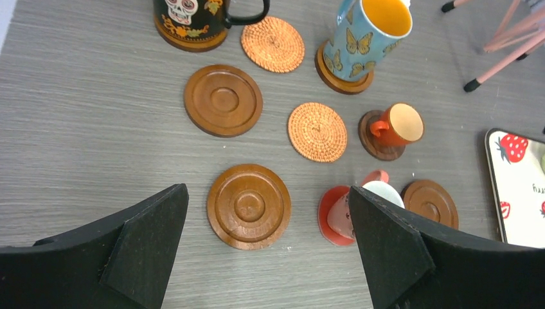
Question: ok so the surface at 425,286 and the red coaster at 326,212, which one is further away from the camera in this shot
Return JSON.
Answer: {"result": "red coaster at 326,212"}

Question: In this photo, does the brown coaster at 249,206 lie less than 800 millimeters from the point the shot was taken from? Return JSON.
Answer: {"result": true}

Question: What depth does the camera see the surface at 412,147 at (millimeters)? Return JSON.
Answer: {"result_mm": 479}

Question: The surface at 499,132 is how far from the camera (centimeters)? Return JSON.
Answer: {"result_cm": 53.9}

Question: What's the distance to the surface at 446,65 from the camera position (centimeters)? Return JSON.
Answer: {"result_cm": 57.6}

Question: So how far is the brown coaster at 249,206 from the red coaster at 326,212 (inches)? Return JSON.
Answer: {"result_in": 4.4}

